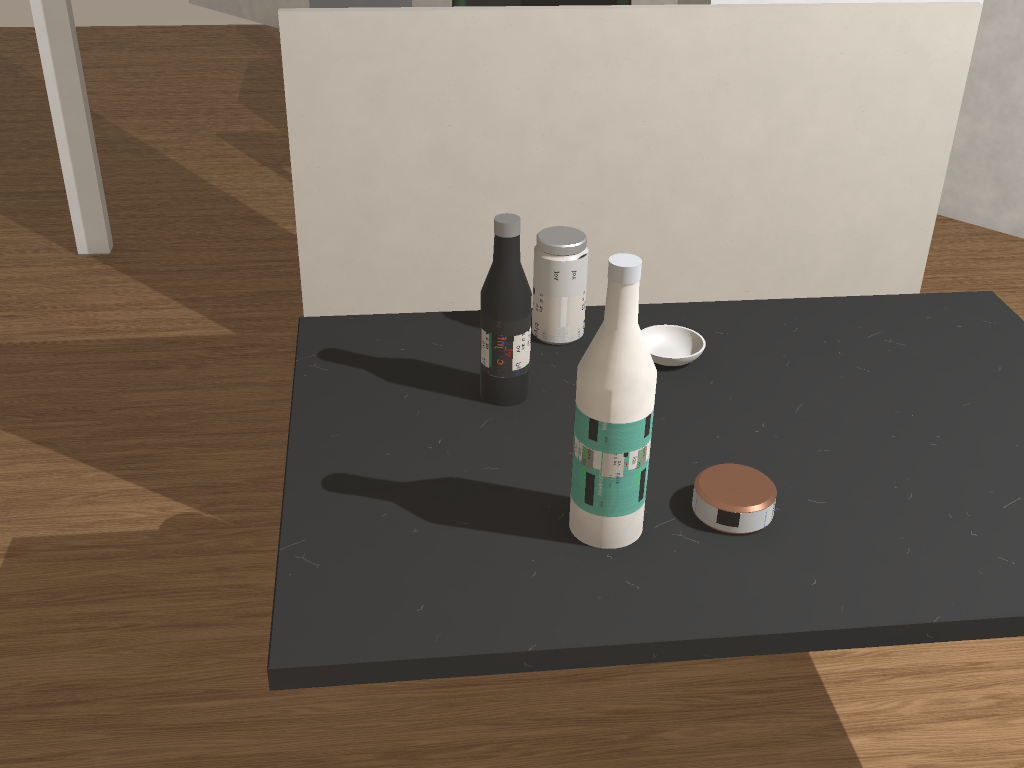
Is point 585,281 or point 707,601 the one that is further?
point 585,281

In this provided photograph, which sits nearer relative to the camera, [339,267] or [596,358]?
[596,358]

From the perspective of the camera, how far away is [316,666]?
1.020 metres

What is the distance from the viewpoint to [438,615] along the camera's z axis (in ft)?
3.527

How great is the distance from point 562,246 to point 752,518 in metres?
0.454

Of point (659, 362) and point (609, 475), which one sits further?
point (659, 362)

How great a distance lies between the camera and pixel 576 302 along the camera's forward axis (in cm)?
149.7

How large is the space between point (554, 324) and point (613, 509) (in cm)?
42.2

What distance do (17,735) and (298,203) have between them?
90.4 cm

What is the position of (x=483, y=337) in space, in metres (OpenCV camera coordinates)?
(-0.034, -0.055, 1.361)

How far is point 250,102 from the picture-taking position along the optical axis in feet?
14.479

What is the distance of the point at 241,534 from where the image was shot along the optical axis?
2.155 m

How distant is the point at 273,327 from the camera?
112.50 inches

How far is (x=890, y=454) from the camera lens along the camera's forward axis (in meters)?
1.318

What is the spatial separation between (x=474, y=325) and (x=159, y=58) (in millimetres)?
3874

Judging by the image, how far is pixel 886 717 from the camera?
5.884ft

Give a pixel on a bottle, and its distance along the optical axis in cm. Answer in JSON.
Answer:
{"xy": [505, 319], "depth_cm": 133.2}

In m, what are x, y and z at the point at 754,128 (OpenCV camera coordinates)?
(0.370, -0.390, 1.760)
